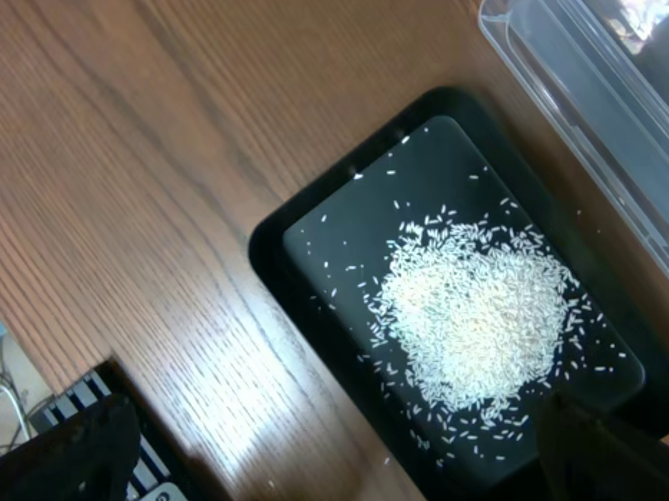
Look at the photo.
<question>Camera distance of the surface at (636, 172) in inches? Leave out the unit.</question>
<answer>12.8</answer>
<question>Tell me the distance between the surface at (251, 294) and the surface at (343, 178). Measure in inches. Leave out the unit.</question>
<answer>4.5</answer>
<question>distance from the surface at (636, 172) to the surface at (451, 126) in inches? Leave out the unit.</question>
<answer>5.2</answer>
<question>So how far is the surface at (589, 222) from the surface at (450, 162) in inches? Leave out the unit.</question>
<answer>4.3</answer>
